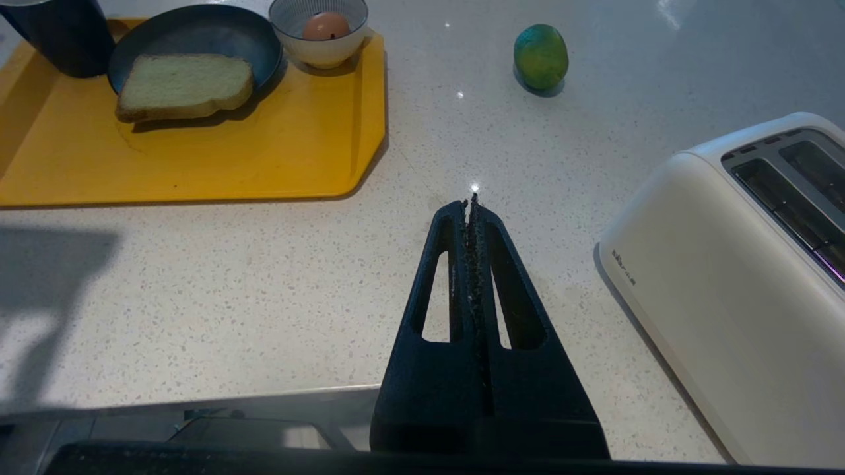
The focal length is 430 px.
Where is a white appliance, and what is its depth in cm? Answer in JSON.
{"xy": [723, 243], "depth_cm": 27.2}
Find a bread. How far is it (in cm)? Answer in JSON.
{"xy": [180, 86], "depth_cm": 46.5}
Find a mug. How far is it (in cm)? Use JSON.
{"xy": [63, 27], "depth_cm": 46.4}
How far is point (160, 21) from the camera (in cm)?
52.7
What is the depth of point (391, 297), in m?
0.394
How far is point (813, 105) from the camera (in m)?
0.572
